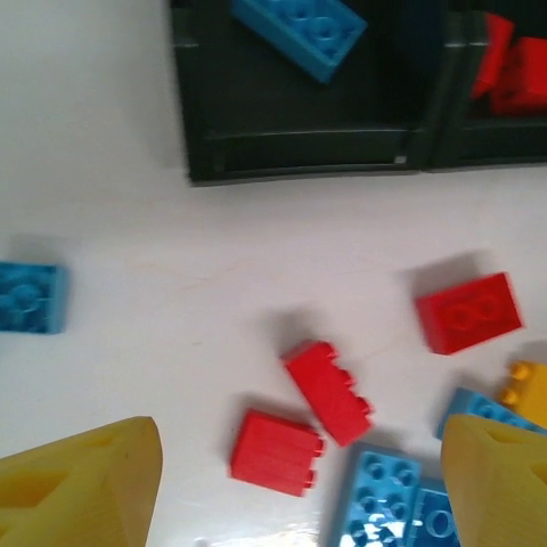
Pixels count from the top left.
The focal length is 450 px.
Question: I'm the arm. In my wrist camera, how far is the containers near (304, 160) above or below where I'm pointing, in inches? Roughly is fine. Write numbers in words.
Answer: One inch up

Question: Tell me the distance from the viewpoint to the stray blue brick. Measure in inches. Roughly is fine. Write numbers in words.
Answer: Eight inches

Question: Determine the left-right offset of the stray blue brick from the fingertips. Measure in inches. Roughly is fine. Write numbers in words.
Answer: Five inches left

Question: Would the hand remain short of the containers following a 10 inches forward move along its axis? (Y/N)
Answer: N

